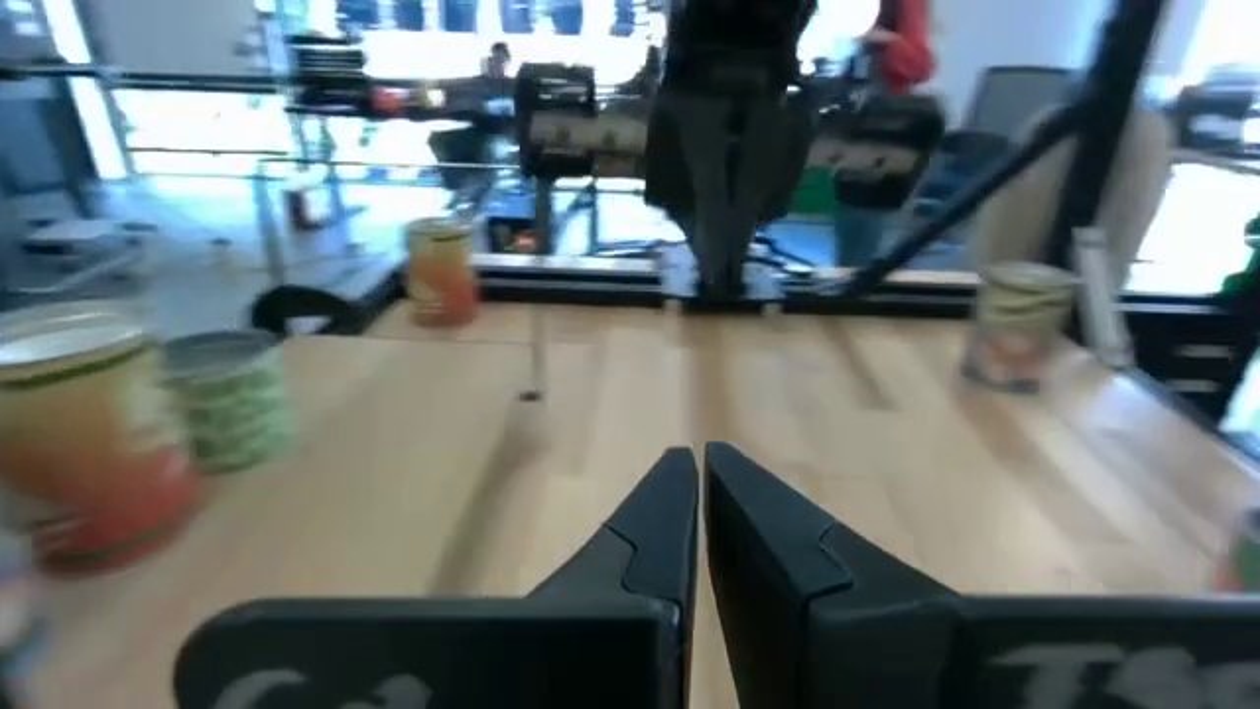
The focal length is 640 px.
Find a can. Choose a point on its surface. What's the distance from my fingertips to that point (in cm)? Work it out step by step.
Where the fingertips would meet: at (695, 472), depth ≈ 11.0 cm
Can: at (103, 483), depth ≈ 25.2 cm
Ahead = object depth - fingertip depth = 25.2 - 11.0 = 14.2 cm
Right of the fingertips ≈ -22.4 cm
Down from the fingertips ≈ 3.0 cm
Distance = sqrt(ahead^2 + right^2 + down^2) = sqrt(14.2^2 + (-22.4)^2 + 3.0^2) = 26.7 cm
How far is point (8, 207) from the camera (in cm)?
309.5
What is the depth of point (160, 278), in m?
3.078
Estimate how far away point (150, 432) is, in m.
0.263
